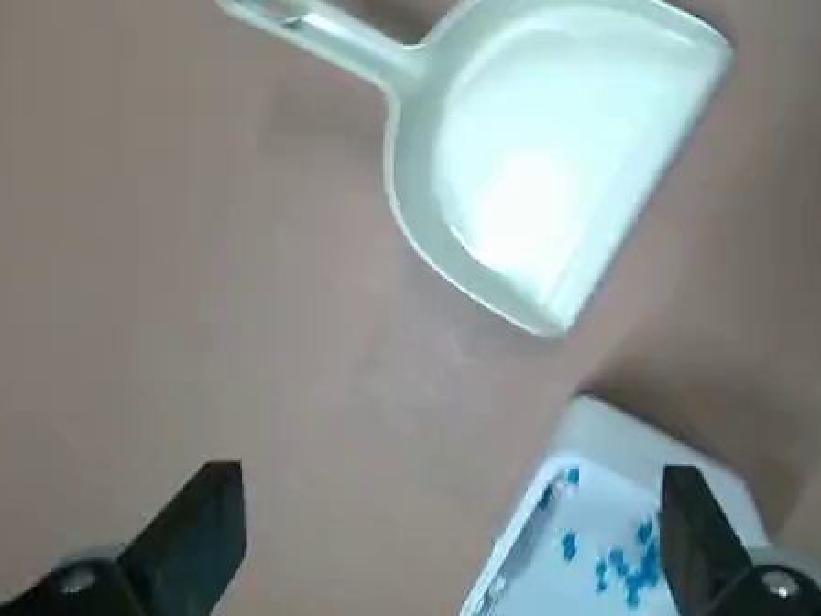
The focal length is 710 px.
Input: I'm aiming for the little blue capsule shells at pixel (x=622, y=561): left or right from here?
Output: The answer is right.
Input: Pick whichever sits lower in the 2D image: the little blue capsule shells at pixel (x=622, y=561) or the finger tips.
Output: In the 2D image, the little blue capsule shells at pixel (x=622, y=561) appears lower than the finger tips.
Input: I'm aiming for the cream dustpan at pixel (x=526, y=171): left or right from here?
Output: The answer is right.
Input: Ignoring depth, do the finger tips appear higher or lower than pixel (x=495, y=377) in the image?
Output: In the image, the finger tips appear lower than pixel (x=495, y=377).
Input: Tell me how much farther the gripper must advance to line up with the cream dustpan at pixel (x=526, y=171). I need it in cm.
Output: Around 35.6 cm to go.
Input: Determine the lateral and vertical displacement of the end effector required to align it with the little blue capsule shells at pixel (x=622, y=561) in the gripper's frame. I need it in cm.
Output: The gripper should go 9.7 cm to the right and 22.8 cm down.
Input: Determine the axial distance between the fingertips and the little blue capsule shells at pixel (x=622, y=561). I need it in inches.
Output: 13.4 in more.
